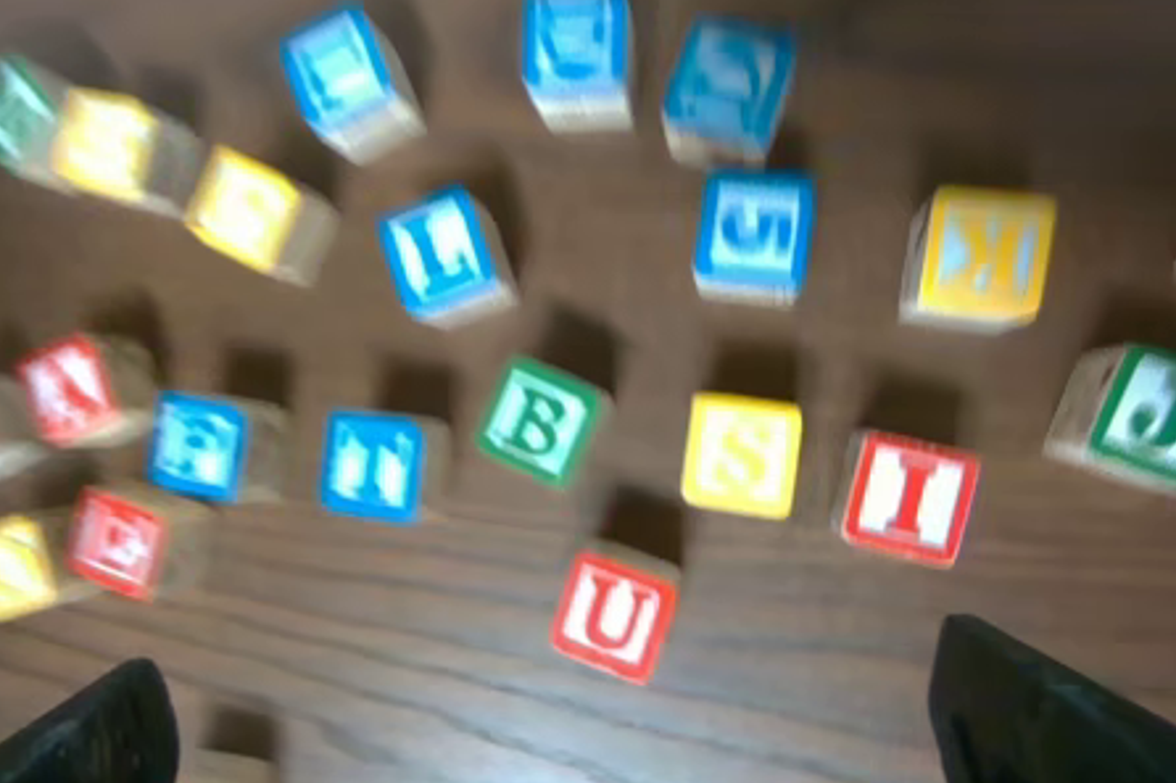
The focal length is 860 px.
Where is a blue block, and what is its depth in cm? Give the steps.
Location: (378, 441)
Edge pixels: (367, 516), (379, 414)
Span in the image = √((379 − 367)² + (516 − 414)²) = 103 px
True span ≈ 3.2 cm
Depth = focal length × true span / span in the image = 860 × 3.2 / 103 = 26.7 cm
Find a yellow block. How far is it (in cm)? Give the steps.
Location: (987, 225)
Edge pixels: (977, 317), (995, 189)
Span in the image = √((995 − 977)² + (317 − 189)²) = 129 px
True span ≈ 3.4 cm
Depth = focal length × true span / span in the image = 860 × 3.4 / 129 = 22.7 cm
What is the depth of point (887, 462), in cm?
23.0
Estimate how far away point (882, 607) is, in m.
0.258
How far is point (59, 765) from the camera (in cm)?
7.2
